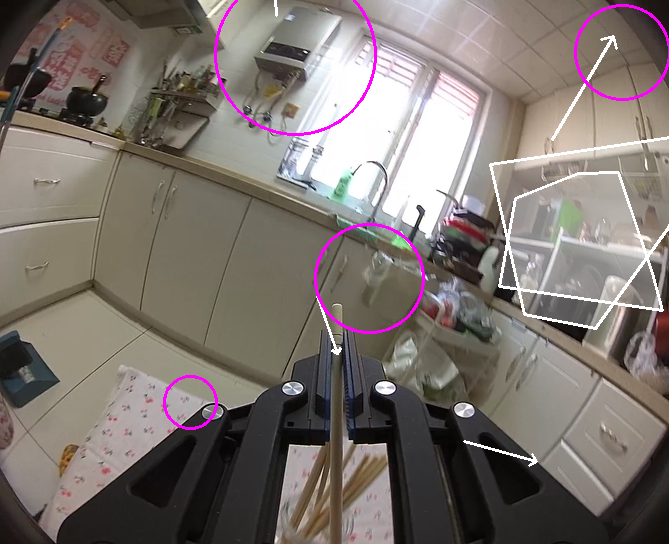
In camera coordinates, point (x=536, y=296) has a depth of 0.901 metres.
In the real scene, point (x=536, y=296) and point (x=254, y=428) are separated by 1.268 metres, point to point.
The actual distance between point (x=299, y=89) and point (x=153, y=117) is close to 0.938 metres.
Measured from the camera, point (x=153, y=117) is 1.080 metres away.
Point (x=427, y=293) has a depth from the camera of 0.867 metres.
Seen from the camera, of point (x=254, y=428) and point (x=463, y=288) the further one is point (x=463, y=288).
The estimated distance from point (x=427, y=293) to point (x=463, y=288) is 0.165 metres.
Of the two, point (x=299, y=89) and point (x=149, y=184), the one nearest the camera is point (x=149, y=184).
